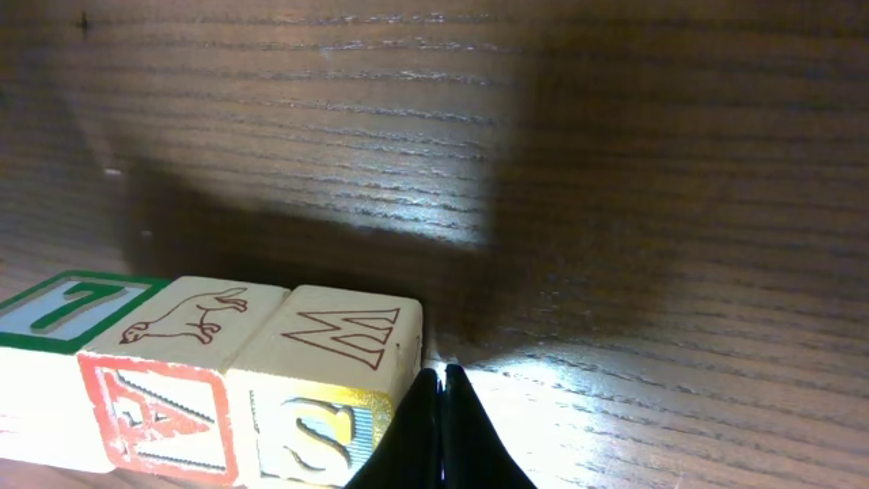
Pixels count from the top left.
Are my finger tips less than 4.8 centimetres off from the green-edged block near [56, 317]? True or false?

False

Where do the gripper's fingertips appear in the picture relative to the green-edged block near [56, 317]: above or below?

Below

